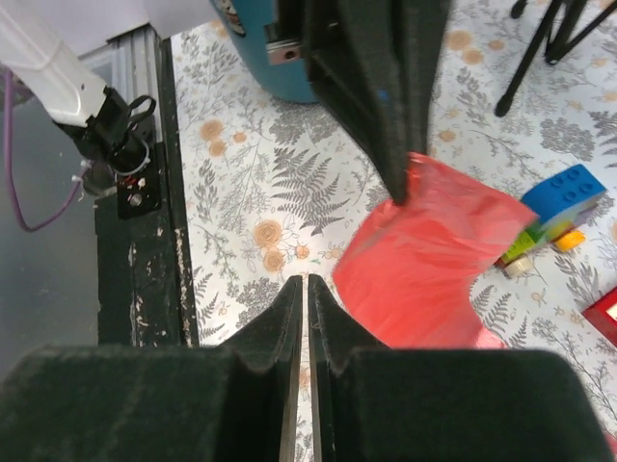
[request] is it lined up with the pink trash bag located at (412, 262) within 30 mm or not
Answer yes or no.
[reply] no
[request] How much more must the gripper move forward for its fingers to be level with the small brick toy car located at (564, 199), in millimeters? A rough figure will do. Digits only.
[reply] 150
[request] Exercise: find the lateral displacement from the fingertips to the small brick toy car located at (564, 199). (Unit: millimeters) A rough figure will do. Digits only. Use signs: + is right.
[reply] 220
